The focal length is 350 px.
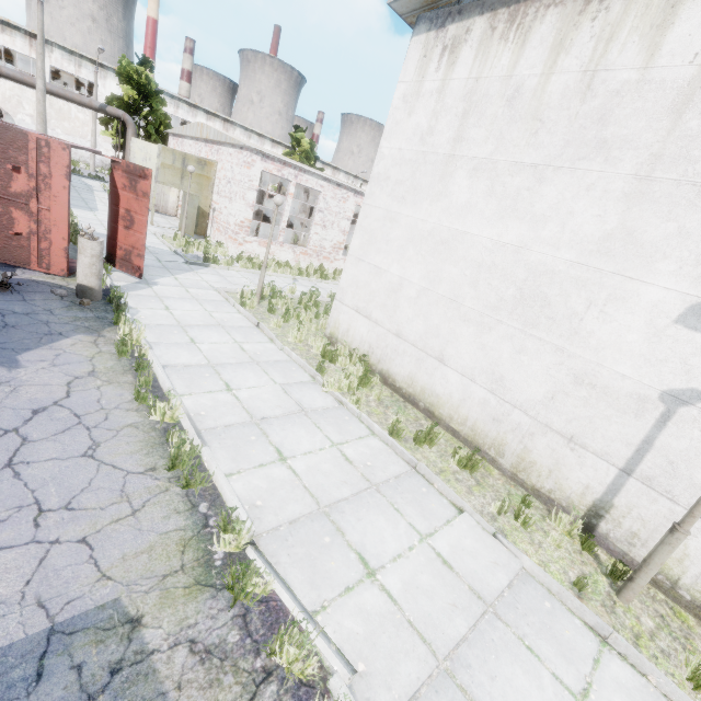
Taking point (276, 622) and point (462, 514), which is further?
point (462, 514)

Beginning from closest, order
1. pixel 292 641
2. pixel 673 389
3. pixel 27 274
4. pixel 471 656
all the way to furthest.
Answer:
pixel 292 641, pixel 471 656, pixel 673 389, pixel 27 274

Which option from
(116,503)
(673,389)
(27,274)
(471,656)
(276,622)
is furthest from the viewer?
(27,274)

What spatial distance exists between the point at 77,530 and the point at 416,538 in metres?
3.83

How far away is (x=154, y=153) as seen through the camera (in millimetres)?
21562

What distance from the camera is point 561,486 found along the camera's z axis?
5977mm

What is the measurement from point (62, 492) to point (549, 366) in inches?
277

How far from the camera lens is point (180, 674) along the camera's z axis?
2715mm

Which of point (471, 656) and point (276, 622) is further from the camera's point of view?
point (471, 656)

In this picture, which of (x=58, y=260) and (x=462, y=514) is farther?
(x=58, y=260)

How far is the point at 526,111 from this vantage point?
6227mm

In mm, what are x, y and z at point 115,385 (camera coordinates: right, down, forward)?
(-3802, 558, 5672)

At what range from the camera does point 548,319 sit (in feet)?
19.9

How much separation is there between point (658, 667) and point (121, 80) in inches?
1447

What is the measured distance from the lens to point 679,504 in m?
4.91

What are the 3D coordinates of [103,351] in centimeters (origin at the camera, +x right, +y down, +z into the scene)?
(-455, 1, 646)

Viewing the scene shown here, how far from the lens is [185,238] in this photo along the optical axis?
16.1 m

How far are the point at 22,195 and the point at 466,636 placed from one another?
38.9 feet

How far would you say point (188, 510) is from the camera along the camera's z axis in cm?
401

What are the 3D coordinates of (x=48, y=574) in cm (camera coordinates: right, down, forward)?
(-263, 195, 305)

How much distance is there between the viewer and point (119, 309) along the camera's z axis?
25.8 ft

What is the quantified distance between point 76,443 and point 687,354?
26.7 feet

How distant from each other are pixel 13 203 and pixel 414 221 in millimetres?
9310
